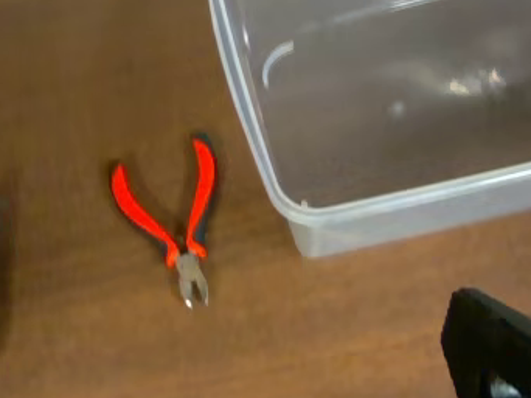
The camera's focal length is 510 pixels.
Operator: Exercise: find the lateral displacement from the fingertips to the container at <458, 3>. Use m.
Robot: right by 0.177 meters
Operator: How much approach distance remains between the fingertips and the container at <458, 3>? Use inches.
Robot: approx. 11.5 inches
